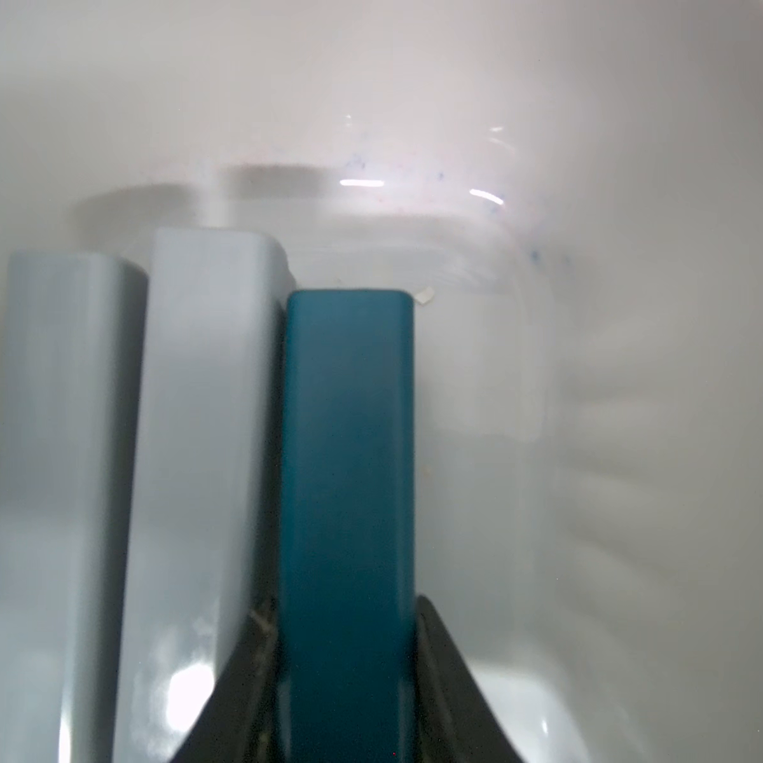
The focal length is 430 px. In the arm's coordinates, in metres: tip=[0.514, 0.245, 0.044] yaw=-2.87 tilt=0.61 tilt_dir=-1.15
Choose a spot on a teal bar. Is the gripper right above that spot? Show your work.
Teal bar: at (350, 443)
Spot straight below the gripper: (345, 621)
Gap right in the image ≈ 0.003 m
Gap up in the image ≈ 0.037 m
Image right, in the arm's axes = (cos(yaw), sin(yaw)) = (cos(-2.87), sin(-2.87)) = (-0.963, -0.268)
Image up, in the arm's axes = (-sin(yaw), cos(yaw)) = (0.268, -0.963)
Move = gap right * image right + gap up * image up = 0.003 * (-0.963, -0.268) + 0.037 * (0.268, -0.963) = (0.007, -0.036) m
Target = tip + move = (0.514, 0.245) + (0.007, -0.036) = (0.521, 0.209) m
Length of the move = sqrt(0.007^2 + (-0.036)^2) = 0.037 m
Lined up (within 0.02 m)? 0.037 >= 0.02, so no
